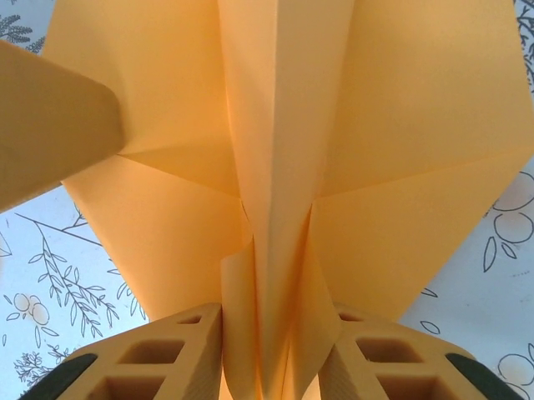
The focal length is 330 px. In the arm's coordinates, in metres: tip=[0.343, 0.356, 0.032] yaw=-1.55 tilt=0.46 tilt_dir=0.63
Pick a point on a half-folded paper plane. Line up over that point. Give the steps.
Half-folded paper plane: at (275, 125)
Spot straight below the gripper: (269, 319)
Gap right in the picture ≈ 0.006 m
Gap up in the picture ≈ 0.052 m
Picture right, in the arm's axes = (cos(yaw), sin(yaw)) = (cos(-1.55), sin(-1.55)) = (0.021, -1.000)
Picture up, in the arm's axes = (-sin(yaw), cos(yaw)) = (1.000, 0.021)
Move = gap right · picture right + gap up · picture up = 0.006 · (0.021, -1.000) + 0.052 · (1.000, 0.021) = (0.052, -0.005) m
New position = tip + move = (0.343, 0.356) + (0.052, -0.005) = (0.395, 0.351) m
Length of the move = √(0.052² + (-0.005)²) = 0.052 m
Lined up to begin with (within 0.02 m)? 0.052 ≥ 0.02, so no
